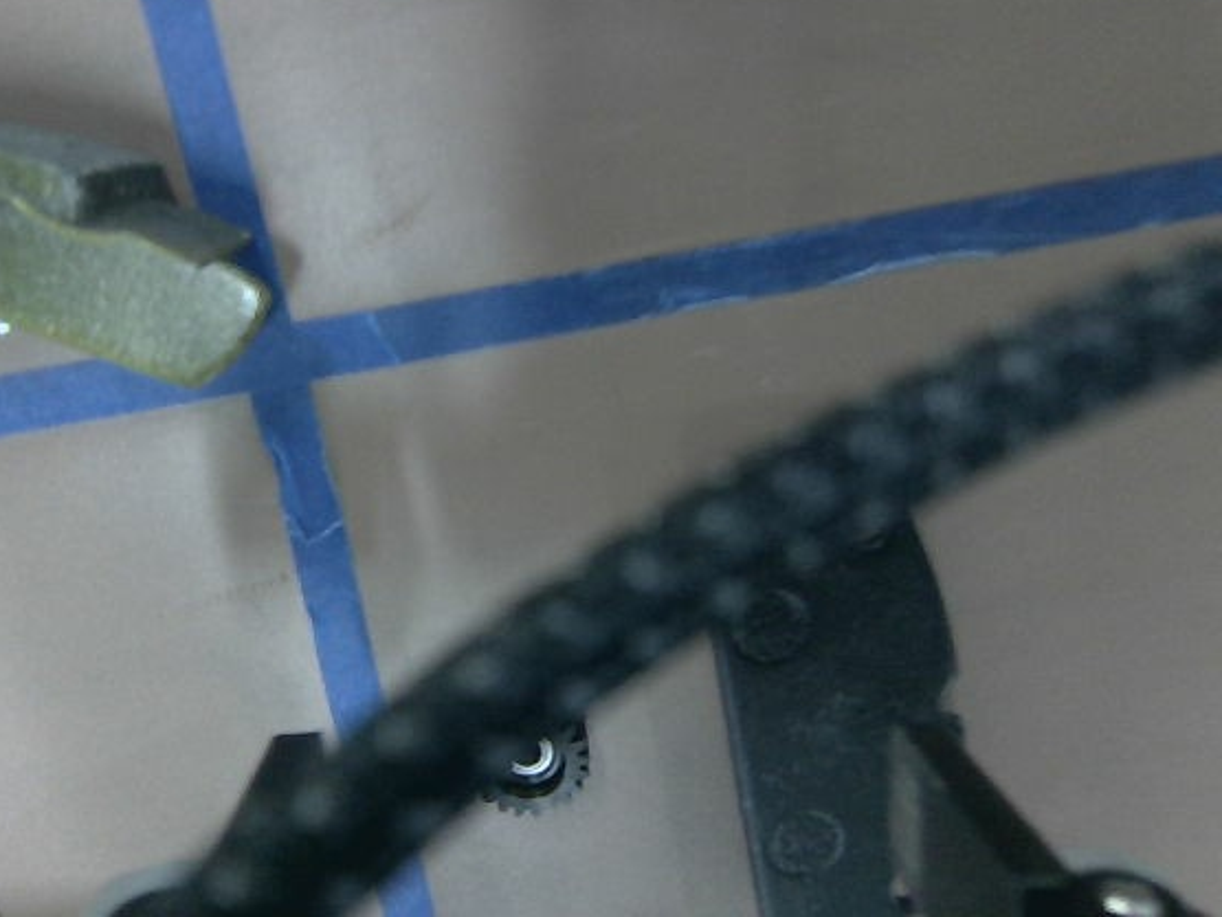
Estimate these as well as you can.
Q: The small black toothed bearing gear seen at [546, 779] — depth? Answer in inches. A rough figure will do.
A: 7 inches
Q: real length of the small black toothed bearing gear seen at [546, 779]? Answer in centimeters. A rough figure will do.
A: 2 centimeters
